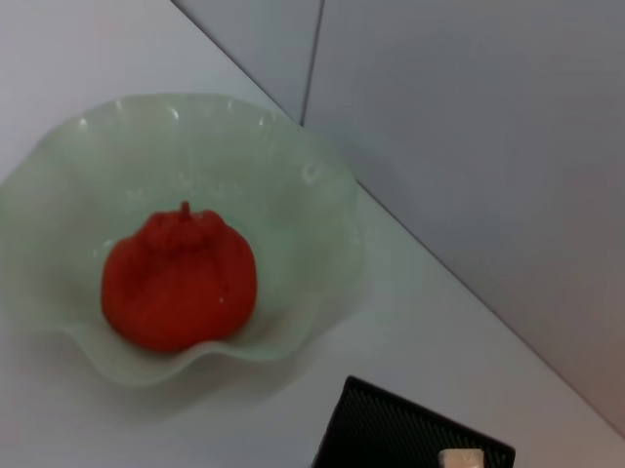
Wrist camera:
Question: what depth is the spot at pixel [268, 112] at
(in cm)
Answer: Close to 42.2 cm.

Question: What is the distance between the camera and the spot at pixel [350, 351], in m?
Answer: The camera is 0.375 m from the spot at pixel [350, 351].

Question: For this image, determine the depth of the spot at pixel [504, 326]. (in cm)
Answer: The camera is 40.6 cm from the spot at pixel [504, 326].

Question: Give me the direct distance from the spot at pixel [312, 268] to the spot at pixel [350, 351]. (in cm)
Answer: Straight line: 5.8 cm.

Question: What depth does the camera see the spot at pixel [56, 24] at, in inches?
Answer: Somewhere near 21.0 in.

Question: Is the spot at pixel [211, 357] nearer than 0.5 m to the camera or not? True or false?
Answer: true

